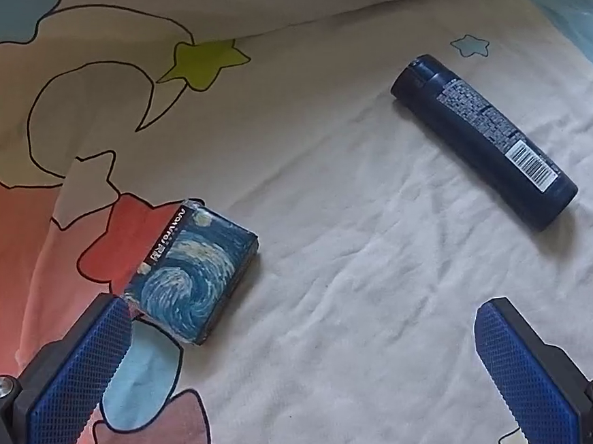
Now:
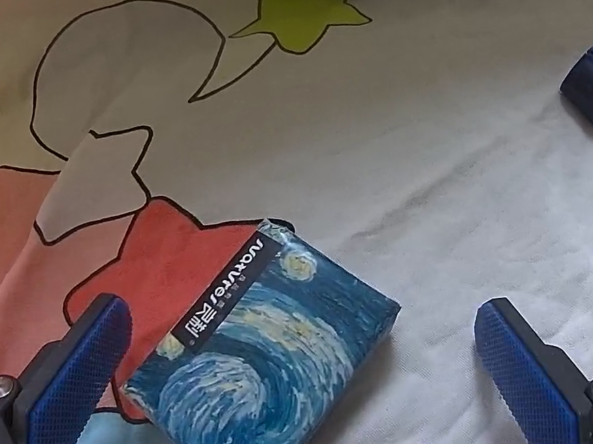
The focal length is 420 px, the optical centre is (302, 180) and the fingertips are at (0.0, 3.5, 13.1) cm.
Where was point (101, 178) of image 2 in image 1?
[87, 186]
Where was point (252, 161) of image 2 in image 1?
[177, 166]
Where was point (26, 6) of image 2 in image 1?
[18, 77]
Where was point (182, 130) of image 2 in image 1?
[133, 150]
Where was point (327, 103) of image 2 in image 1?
[219, 124]
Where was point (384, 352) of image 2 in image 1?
[253, 261]
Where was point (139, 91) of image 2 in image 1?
[101, 126]
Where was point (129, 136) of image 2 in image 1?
[101, 158]
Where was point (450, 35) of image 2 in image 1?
[303, 65]
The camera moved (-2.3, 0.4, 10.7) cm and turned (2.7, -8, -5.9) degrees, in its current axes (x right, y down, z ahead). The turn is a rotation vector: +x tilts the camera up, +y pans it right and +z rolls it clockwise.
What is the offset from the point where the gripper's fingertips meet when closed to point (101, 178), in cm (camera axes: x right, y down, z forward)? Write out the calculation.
In image 1: (87, 186)
Lens distortion: too large to triangulate
Depth by eye ~ 15.3 cm
Right of the camera ~ -8.0 cm
Down from the camera ~ -0.1 cm
Offset = (right, down, depth) - fingertips = (-8.0, -0.1, 15.3) - (0.0, 3.5, 13.1) = (-8.0, -3.6, 2.2) cm
Would closing now pinch that exact spot? no
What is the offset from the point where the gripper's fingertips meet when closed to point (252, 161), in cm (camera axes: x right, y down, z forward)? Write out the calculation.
In image 1: (177, 166)
Lens distortion: too large to triangulate
Depth by eye ~ 15.5 cm
Right of the camera = (x - centre x) * depth / focal length = (252 - 302) * 15.5 / 420 = -1.8 cm
Down from the camera = (y - centre y) * depth / focal length = (161 - 180) * 15.5 / 420 = -0.7 cm
Offset = (right, down, depth) - fingertips = (-1.8, -0.7, 15.5) - (0.0, 3.5, 13.1) = (-1.8, -4.2, 2.4) cm
Would closing now pinch that exact spot? no
